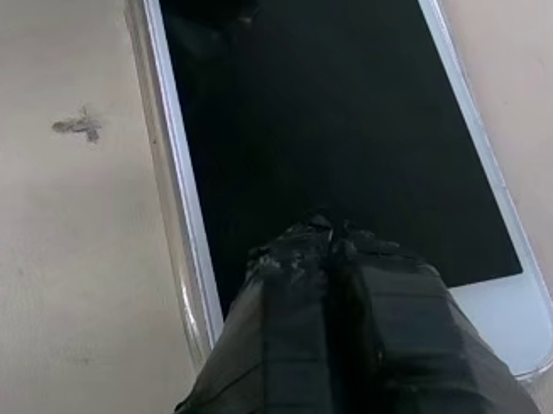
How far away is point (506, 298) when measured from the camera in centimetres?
10.4

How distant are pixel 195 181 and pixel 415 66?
0.144 feet

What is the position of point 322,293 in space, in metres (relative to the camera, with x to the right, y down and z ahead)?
(0.005, 0.010, 0.078)

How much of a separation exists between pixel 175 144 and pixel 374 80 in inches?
1.41

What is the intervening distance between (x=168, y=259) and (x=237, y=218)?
13 mm

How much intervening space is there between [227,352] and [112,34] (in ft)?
0.228

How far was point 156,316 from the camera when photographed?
0.100 metres

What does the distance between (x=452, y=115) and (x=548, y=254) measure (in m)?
0.028

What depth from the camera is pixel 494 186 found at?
111 mm

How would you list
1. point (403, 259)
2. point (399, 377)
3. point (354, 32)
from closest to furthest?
point (399, 377) → point (403, 259) → point (354, 32)

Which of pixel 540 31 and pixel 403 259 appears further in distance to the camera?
pixel 540 31

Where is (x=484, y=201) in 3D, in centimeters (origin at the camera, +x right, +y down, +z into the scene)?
(3.4, -0.1, 10.9)

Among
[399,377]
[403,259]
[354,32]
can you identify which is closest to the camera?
[399,377]

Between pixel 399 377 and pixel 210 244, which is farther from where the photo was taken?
pixel 210 244

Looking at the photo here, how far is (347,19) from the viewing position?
0.117 m

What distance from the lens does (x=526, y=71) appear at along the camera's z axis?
4.76 inches

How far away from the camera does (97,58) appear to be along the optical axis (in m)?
0.113

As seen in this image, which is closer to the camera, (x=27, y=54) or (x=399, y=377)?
(x=399, y=377)

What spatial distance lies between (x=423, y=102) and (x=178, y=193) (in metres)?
0.045

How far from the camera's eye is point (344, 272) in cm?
8.4

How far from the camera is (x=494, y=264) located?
0.347 ft

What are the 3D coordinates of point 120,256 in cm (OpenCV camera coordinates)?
(-2.4, 0.8, 10.3)

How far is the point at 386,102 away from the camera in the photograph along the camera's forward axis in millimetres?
113
